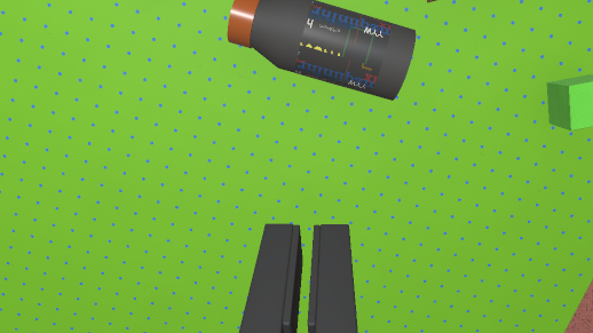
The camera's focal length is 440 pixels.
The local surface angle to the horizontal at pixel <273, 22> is 25 degrees.
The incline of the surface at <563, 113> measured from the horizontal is 90 degrees.
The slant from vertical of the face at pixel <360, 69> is 66 degrees.
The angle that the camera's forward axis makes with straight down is 16 degrees.
